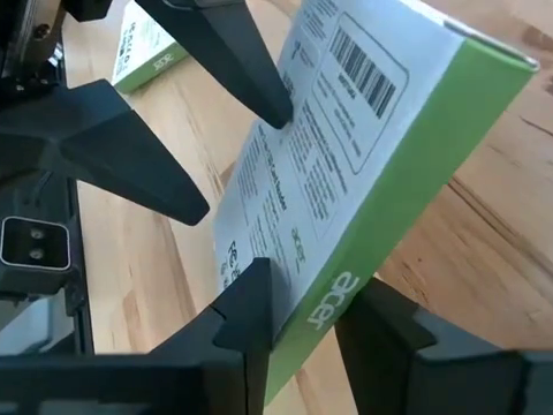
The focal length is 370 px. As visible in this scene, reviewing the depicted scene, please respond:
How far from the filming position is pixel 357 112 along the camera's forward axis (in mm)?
77

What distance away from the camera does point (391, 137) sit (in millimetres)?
66

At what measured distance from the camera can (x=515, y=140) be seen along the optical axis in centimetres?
11.5

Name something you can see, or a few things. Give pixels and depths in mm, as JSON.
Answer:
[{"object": "box", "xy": [356, 173], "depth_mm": 74}]

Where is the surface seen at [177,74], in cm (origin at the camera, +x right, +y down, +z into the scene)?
(-6.9, -9.3, 26.2)

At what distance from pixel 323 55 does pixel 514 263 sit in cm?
7.9

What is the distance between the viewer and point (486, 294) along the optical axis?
0.11 m

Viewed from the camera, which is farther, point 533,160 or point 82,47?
point 82,47

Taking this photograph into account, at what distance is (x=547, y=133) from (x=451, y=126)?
2.81 inches

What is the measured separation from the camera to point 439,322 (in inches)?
2.71

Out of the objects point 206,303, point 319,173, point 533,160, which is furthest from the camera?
point 206,303

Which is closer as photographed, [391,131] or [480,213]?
[391,131]

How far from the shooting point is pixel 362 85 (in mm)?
77

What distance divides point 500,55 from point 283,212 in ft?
0.20

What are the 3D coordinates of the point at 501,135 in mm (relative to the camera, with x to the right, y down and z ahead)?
(71, -23, 118)

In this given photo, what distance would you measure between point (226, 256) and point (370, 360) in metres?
0.08

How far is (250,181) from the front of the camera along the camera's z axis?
133 millimetres

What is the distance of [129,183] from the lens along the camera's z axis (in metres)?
0.12
